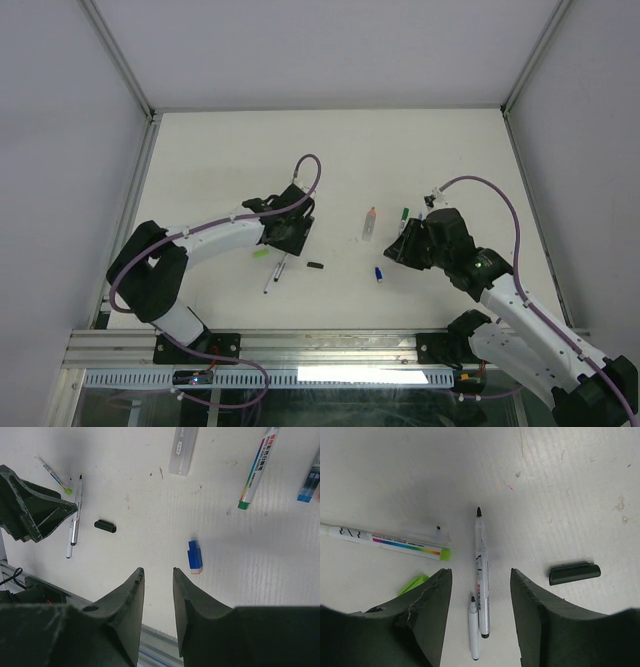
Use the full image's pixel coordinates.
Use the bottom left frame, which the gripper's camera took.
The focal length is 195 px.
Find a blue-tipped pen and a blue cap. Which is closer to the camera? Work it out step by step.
Blue-tipped pen: at (309, 479), depth ≈ 16.0 cm
Blue cap: at (194, 556), depth ≈ 23.0 cm
Depths: 16.0 < 23.0
Answer: blue-tipped pen
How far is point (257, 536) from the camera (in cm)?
19.7
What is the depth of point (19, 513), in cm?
23.8
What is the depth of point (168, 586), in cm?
27.6
